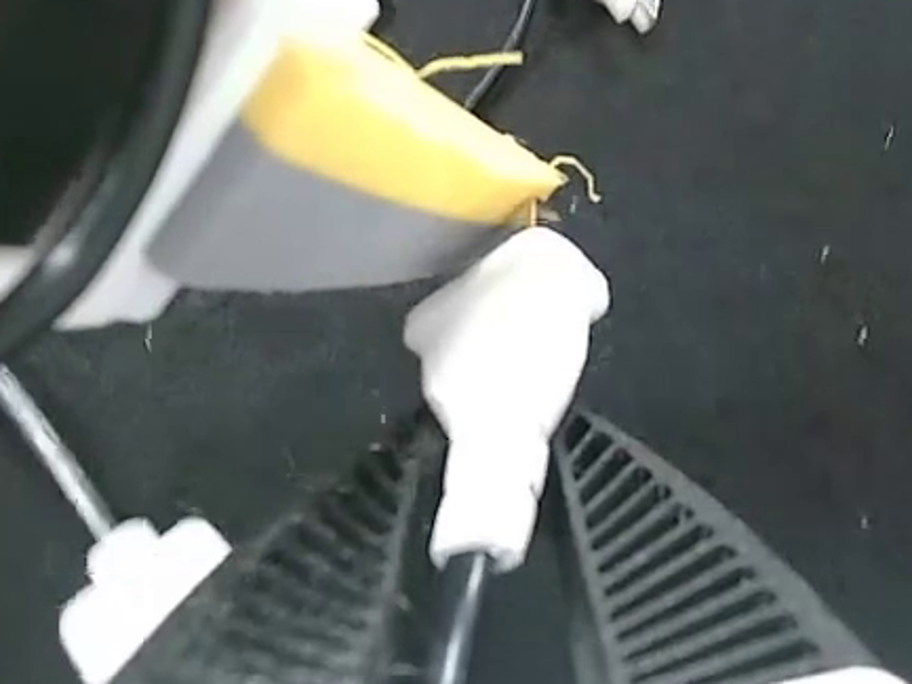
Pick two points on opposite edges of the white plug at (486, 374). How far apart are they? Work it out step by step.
Real size ≈ 4.1 cm
Endpoints: (429, 546), (535, 229)
Apparent size = √((535 − 429)² + (546 − 229)²) = 334 px
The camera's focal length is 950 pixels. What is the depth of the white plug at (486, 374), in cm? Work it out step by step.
Depth = focal length × real size ÷ apparent size = 950 × 4.1 ÷ 334 = 11.7 cm
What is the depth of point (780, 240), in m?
0.23
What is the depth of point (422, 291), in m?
0.21
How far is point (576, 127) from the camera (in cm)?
23.7
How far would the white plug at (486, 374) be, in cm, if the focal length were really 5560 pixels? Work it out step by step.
Depth = focal length × real size ÷ apparent size = 5560 × 4.1 ÷ 334 = 68.3 cm
